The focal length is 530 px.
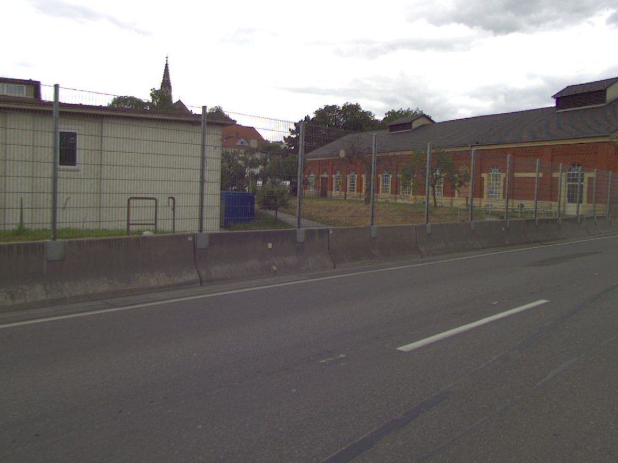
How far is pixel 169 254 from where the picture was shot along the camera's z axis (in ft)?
27.3

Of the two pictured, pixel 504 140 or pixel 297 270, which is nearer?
pixel 297 270

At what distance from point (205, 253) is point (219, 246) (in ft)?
1.03

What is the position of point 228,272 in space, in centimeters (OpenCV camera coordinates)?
(-139, 67, 908)

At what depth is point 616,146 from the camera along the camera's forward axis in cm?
3475

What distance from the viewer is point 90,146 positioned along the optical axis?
21.3 metres

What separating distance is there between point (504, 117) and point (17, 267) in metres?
47.6

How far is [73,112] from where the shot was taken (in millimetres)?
20826

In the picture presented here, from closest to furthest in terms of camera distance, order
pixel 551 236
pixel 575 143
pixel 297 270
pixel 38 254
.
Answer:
pixel 38 254 < pixel 297 270 < pixel 551 236 < pixel 575 143

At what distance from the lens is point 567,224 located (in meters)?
22.2

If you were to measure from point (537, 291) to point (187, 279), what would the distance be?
221 inches

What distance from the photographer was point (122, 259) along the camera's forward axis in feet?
25.2

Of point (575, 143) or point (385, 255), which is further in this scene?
point (575, 143)

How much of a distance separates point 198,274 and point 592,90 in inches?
1644

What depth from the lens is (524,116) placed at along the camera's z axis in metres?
45.8

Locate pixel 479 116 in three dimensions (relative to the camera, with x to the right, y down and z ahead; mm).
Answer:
(16261, -10753, 52444)

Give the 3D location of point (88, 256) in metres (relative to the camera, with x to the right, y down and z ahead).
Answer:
(-3.14, 0.35, 7.27)

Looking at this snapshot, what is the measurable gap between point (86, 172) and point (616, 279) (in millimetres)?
18706

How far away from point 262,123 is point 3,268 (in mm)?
5043

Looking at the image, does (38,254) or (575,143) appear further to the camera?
(575,143)

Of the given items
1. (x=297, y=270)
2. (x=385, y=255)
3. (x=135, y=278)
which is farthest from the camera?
(x=385, y=255)

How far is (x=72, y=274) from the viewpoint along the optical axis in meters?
7.10

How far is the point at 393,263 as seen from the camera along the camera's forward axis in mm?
12161
